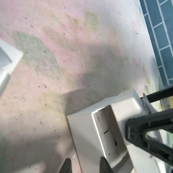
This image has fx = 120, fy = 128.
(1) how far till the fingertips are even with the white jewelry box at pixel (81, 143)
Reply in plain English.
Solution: Looks like 1.4 cm.
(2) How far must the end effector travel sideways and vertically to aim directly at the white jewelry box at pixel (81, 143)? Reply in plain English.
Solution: The move is 0.4 cm left and 0.0 cm up.
